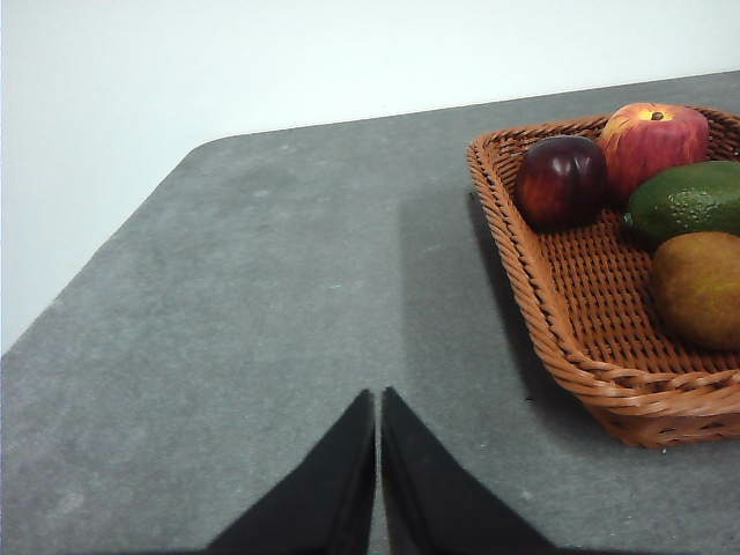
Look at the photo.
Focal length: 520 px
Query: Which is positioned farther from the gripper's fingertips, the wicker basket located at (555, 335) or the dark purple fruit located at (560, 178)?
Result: The dark purple fruit.
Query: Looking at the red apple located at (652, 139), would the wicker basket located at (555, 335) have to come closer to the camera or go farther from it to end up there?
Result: Farther.
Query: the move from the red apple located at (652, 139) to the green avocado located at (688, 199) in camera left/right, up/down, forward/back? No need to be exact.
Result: 0 cm to the right / 4 cm down / 4 cm back.
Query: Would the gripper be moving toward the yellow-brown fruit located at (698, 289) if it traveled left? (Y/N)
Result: N.
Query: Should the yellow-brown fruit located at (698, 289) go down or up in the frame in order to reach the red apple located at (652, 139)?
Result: Up.
